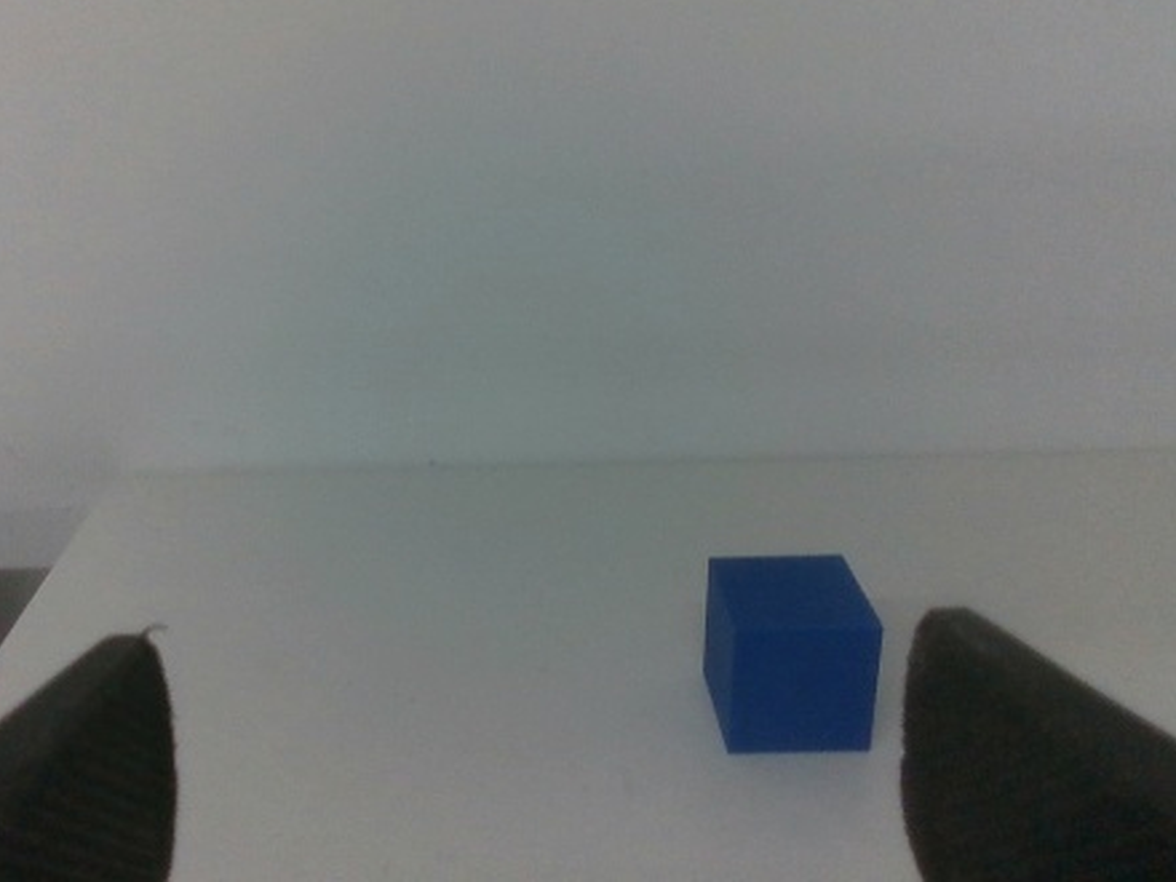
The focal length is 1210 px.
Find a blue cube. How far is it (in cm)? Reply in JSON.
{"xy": [792, 618], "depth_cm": 41.5}
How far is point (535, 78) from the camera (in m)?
0.58
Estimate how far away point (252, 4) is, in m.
0.57
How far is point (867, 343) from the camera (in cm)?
63.3
